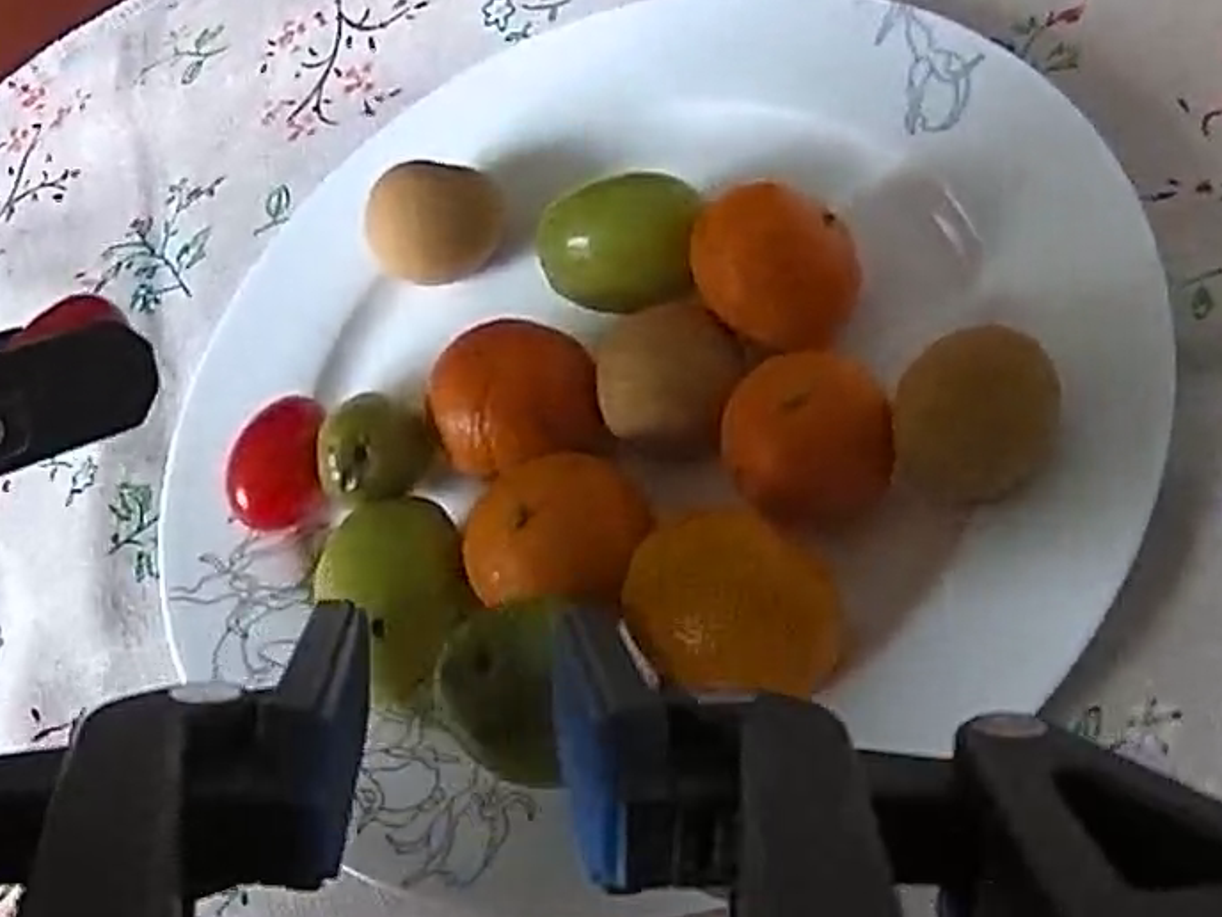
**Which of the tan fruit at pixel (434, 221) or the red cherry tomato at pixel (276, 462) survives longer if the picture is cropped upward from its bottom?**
the tan fruit

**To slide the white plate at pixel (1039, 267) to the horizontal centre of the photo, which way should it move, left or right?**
left

